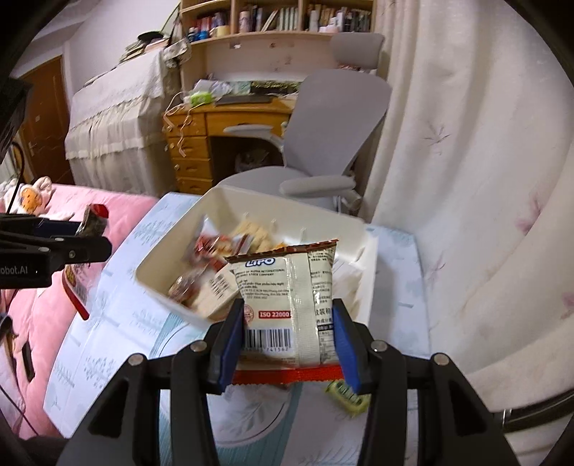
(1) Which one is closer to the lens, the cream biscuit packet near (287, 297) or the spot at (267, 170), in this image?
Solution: cream biscuit packet near (287, 297)
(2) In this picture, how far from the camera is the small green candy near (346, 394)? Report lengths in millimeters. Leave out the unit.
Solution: 231
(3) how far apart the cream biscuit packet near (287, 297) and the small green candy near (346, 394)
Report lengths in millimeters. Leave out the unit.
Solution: 217
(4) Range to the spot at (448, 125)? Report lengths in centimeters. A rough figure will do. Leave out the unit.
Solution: 26
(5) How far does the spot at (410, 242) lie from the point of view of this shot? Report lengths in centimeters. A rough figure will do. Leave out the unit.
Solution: 45
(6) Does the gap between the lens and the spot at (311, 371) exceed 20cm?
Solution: no
